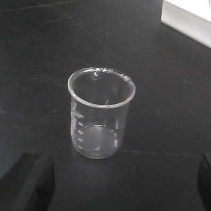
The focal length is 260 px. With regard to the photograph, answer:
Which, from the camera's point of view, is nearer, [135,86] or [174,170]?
[174,170]

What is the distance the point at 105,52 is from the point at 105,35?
0.197 ft

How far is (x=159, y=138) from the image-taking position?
0.961 ft

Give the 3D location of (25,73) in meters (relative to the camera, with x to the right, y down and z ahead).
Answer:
(-0.104, -0.042, 0.358)

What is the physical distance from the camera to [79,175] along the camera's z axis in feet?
0.813

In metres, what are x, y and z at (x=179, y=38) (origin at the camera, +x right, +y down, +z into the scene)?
(0.139, -0.128, 0.493)

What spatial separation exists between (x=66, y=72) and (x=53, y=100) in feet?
0.198

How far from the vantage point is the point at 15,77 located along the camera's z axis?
1.144 feet

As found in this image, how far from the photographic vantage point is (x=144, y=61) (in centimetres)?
41.4

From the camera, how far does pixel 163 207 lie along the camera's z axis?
23.3 cm

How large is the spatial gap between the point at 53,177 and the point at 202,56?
39.7 centimetres

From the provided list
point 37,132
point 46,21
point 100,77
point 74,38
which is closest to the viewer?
point 100,77

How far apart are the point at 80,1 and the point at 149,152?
41.4 centimetres

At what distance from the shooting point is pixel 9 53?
0.390 m

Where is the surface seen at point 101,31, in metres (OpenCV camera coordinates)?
(-0.007, -0.134, 0.479)

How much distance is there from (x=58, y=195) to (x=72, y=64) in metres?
0.203

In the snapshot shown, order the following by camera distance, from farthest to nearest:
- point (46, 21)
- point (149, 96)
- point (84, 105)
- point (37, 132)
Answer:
point (46, 21), point (149, 96), point (37, 132), point (84, 105)

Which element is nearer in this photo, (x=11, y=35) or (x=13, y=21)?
(x=11, y=35)

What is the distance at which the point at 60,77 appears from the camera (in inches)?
14.15

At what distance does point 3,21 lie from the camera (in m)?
0.463

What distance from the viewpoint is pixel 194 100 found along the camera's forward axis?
35.1 centimetres

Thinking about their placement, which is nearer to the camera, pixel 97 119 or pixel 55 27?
pixel 97 119

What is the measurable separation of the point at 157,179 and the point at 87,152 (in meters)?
0.071
